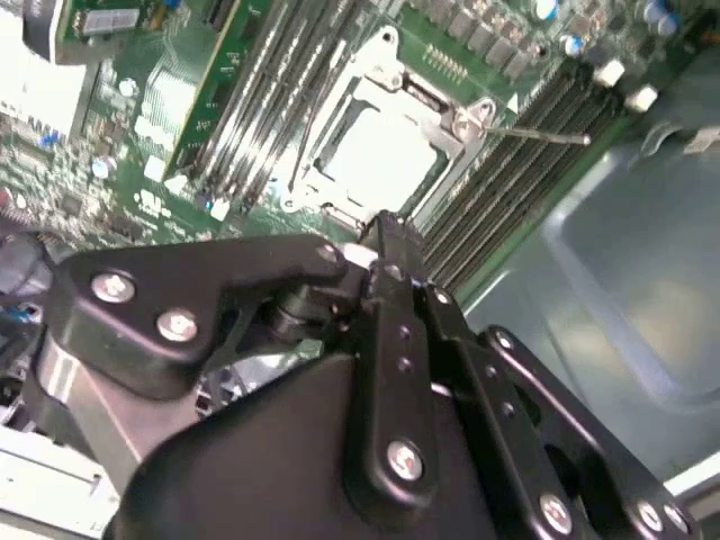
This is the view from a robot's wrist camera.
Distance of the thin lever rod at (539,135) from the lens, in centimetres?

around 21.4 cm

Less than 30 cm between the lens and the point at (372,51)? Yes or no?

yes

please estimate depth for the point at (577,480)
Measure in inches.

around 3.6 in

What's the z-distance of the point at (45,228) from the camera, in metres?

around 0.253 m

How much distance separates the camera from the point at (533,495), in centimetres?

around 6.6 cm

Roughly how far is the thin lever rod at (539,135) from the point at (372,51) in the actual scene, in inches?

around 3.5 in

